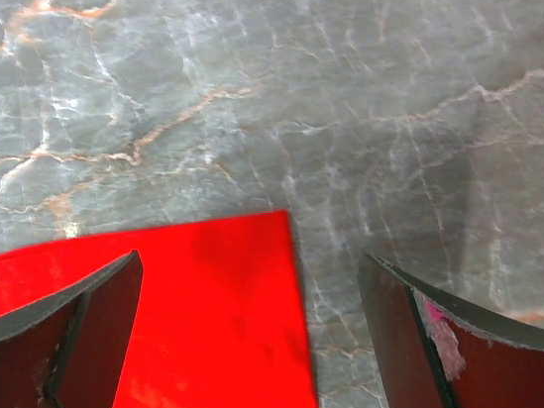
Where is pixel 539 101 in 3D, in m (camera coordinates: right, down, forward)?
(0.095, -0.036, 0.142)

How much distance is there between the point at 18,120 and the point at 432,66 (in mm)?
182

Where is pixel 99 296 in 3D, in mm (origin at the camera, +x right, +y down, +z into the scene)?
(-49, 26, 107)

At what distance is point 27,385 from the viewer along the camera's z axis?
0.07 meters

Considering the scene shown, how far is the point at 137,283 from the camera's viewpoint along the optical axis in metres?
0.14

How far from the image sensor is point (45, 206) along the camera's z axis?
177 millimetres

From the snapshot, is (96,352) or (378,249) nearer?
(96,352)

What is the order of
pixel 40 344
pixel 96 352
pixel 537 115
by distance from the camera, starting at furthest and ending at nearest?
pixel 537 115 → pixel 96 352 → pixel 40 344

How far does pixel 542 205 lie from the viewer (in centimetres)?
14.3

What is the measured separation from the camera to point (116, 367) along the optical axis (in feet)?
0.39

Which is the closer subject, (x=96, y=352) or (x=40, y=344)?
(x=40, y=344)

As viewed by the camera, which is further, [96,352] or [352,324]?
[352,324]

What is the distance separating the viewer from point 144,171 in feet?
0.55

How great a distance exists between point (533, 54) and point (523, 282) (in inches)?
3.23

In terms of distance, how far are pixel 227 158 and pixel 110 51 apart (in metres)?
0.07

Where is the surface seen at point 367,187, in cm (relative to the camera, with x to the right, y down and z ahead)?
(3.7, -0.6, 15.3)

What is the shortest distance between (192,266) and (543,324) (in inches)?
5.38

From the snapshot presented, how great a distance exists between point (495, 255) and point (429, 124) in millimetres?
55

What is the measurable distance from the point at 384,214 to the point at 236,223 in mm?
60

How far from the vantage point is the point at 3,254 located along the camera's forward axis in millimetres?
183

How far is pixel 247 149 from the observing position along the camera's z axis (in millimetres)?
160

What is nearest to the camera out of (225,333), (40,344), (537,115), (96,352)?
(40,344)

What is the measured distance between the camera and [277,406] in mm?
161
